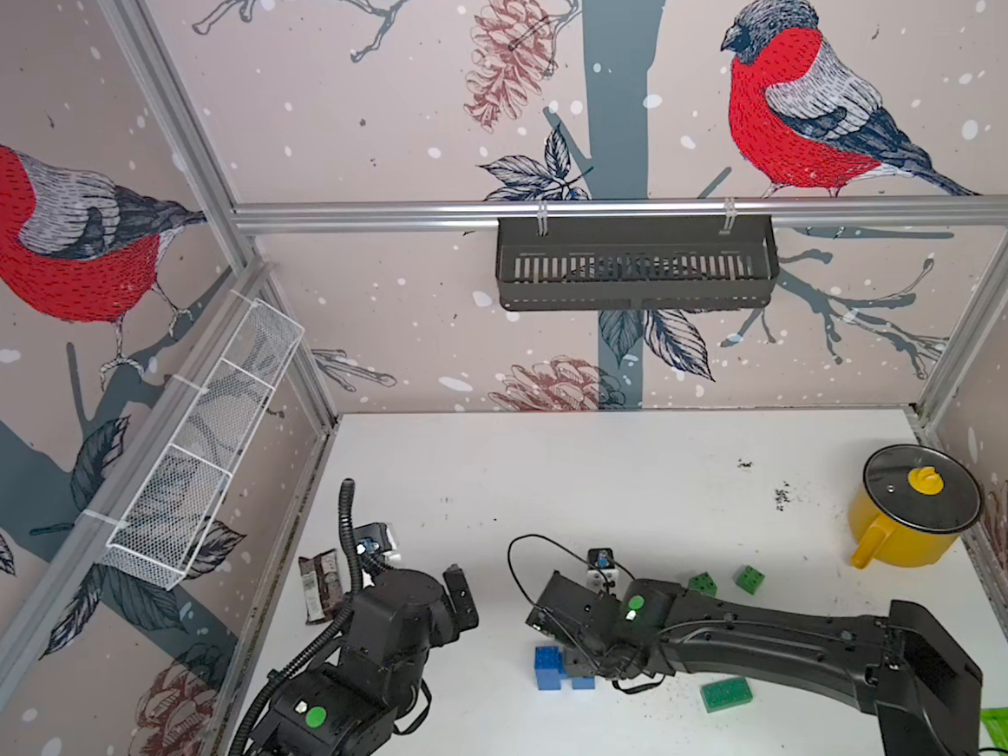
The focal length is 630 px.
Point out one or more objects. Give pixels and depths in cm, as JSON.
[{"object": "yellow pot with lid", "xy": [913, 504], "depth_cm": 94.8}]
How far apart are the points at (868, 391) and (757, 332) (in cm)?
27.2
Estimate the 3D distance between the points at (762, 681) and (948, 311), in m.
0.867
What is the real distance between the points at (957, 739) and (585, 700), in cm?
51.7
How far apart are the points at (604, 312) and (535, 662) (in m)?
0.608
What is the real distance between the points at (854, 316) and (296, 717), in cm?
104.5
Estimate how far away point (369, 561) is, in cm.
59.4
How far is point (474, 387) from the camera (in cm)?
123.4
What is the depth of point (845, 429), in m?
1.232
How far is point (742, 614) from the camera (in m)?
0.541
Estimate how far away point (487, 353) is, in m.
1.181
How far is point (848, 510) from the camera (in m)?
1.077
